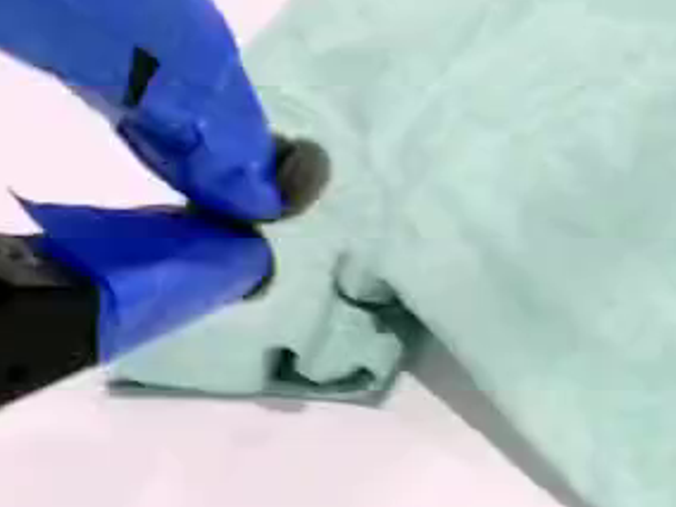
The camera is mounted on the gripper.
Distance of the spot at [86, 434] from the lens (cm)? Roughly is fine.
Roughly 24 cm from the viewpoint.
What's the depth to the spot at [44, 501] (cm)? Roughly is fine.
Its depth is about 23 cm.
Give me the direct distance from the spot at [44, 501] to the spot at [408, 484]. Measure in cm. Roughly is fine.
The distance is about 9 cm.
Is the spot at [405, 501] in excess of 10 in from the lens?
No
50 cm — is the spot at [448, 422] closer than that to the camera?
Yes
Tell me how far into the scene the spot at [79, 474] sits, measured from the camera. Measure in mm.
It's about 232 mm away.
